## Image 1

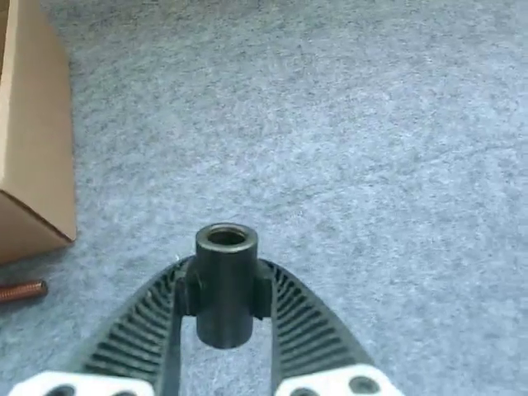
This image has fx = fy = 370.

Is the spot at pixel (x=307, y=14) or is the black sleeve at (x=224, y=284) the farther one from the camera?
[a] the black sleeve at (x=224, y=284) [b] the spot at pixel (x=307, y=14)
b
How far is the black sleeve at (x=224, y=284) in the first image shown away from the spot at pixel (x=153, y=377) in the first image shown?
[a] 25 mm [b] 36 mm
b
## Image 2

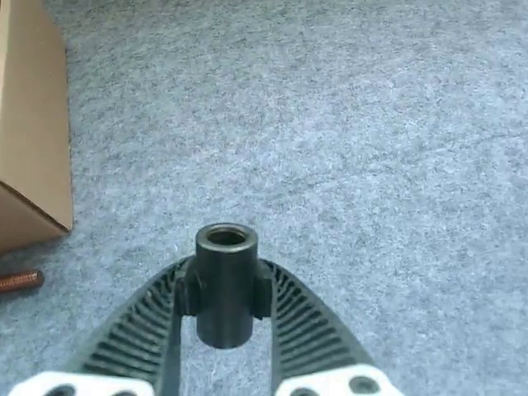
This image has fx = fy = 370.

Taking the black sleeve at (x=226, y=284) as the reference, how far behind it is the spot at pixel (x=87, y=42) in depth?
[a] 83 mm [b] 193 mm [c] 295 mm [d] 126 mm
b
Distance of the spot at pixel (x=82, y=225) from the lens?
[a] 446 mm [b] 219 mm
b
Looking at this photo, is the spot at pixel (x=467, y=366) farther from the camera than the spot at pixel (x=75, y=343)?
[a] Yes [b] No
b
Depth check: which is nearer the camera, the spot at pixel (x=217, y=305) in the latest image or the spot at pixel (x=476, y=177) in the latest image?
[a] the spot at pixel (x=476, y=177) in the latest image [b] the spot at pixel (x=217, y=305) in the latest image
b
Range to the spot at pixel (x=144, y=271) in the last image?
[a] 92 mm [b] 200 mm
b
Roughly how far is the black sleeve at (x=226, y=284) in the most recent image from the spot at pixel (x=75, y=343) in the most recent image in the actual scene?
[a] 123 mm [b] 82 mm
a
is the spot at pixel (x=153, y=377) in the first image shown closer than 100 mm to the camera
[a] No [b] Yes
b
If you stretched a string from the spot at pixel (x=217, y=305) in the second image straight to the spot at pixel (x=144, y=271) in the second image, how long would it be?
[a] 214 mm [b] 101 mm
b
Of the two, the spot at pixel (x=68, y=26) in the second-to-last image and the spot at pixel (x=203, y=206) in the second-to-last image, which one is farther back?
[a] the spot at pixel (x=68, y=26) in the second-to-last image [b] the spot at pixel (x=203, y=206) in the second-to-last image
a
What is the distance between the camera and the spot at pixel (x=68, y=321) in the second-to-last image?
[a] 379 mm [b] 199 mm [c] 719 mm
b
